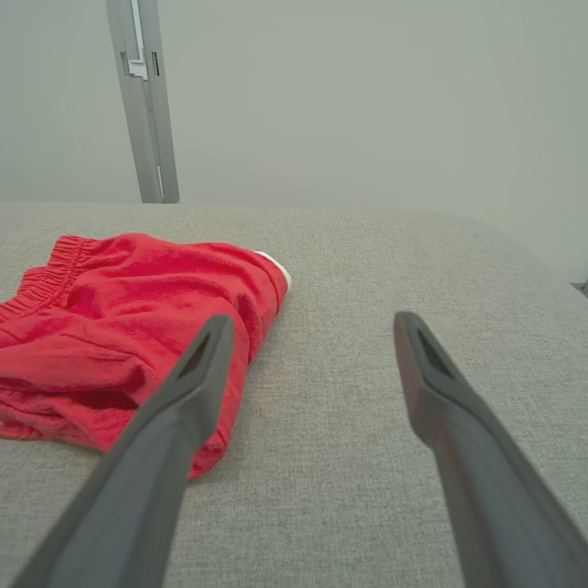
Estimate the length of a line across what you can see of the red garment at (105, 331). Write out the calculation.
True size ≈ 13.2 cm
Edges: (82, 445), (126, 234)
Size in pixels = √((126 − 82)² + (445 − 234)²) = 216 px
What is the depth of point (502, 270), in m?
0.389
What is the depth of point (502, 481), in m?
0.064
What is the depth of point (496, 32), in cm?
64.9
